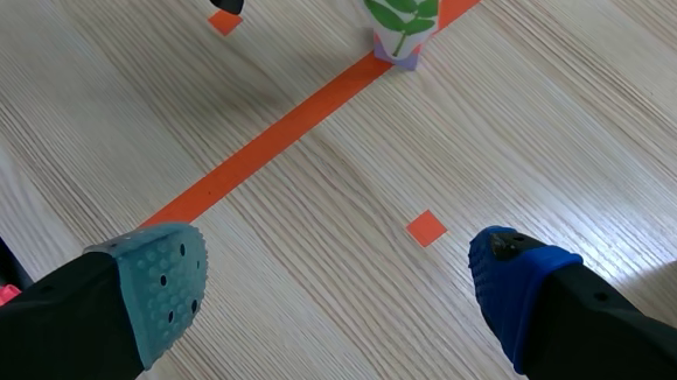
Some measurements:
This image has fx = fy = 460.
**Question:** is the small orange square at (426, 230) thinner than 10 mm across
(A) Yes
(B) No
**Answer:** B

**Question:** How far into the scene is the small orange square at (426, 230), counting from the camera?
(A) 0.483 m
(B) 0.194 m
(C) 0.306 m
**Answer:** C

